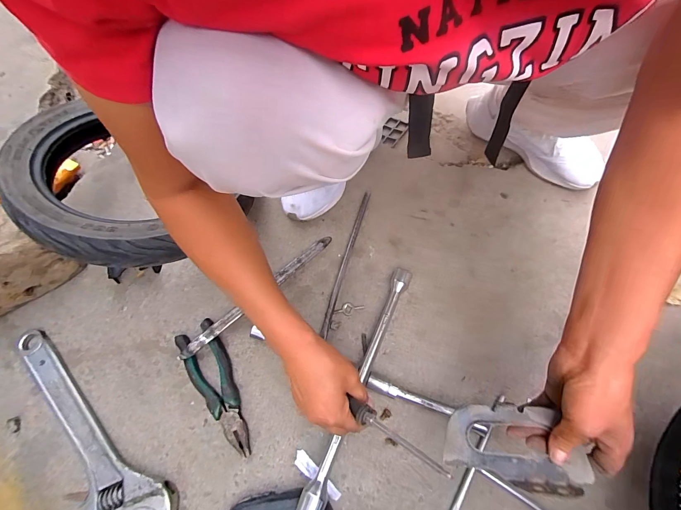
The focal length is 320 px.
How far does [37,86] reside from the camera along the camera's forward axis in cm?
76.3

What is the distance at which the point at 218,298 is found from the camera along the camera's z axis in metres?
0.52

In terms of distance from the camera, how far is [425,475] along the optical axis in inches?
16.49

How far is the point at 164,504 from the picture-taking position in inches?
15.26

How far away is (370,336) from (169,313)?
1.039ft

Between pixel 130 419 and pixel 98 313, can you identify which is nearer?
pixel 130 419

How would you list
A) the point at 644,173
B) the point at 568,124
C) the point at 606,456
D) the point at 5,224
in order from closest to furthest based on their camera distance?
1. the point at 644,173
2. the point at 606,456
3. the point at 5,224
4. the point at 568,124

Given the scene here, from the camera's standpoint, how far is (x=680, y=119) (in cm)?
24.1

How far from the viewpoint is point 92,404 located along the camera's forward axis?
0.45 meters

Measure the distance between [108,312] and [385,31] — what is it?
0.55 metres

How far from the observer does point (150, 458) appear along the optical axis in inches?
16.75

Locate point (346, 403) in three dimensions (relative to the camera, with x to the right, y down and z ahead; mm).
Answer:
(6, 162, 349)

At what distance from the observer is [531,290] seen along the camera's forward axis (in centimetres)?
50.6

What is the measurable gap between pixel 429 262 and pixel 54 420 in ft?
1.94

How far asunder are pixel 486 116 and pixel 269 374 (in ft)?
1.93

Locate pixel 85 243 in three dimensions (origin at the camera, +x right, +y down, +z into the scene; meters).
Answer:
(-0.314, -0.014, 0.394)

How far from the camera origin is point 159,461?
42.4 cm

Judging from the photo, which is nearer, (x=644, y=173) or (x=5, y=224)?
(x=644, y=173)

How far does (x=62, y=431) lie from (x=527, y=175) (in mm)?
836

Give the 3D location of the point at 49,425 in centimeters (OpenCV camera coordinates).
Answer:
(-39.6, 23.3, 43.7)

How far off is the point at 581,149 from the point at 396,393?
1.625ft

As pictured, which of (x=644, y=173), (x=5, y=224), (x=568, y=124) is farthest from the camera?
(x=568, y=124)

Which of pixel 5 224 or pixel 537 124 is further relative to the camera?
pixel 537 124
